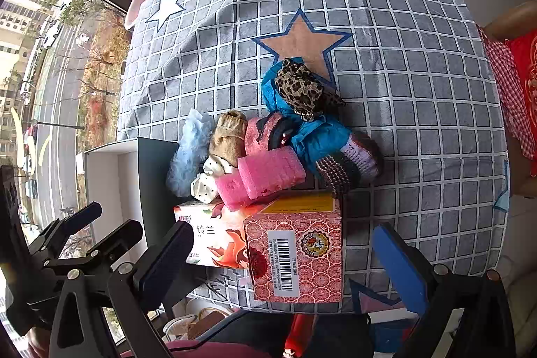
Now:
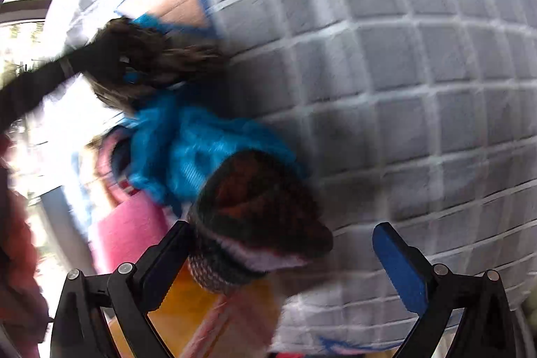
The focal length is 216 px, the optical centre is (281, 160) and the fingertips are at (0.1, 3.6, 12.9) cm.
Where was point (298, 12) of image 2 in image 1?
[372, 87]
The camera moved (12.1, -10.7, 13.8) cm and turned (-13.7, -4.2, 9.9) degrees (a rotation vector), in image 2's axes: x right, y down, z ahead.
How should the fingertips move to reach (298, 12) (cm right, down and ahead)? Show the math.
In image 1: (372, 87)
Lens distortion: too large to triangulate
Estimated depth ~ 11.1 cm
Right of the camera ~ 1.0 cm
Down from the camera ~ -9.3 cm
From the fingertips = (right, down, depth) - fingertips = (1.0, -9.3, 11.1) - (0.1, 3.6, 12.9) = (0.9, -12.9, -1.8) cm
Between the fingers? no
